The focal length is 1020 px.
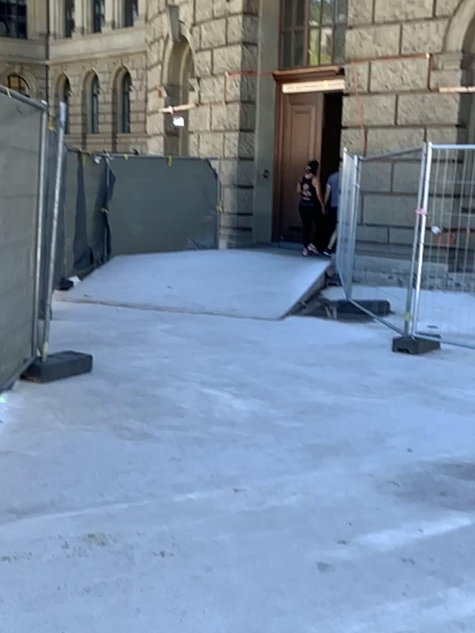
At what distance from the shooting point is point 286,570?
3.91 metres

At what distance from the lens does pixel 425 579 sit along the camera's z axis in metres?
3.88

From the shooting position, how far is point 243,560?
4.00m

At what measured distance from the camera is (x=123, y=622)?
3349mm
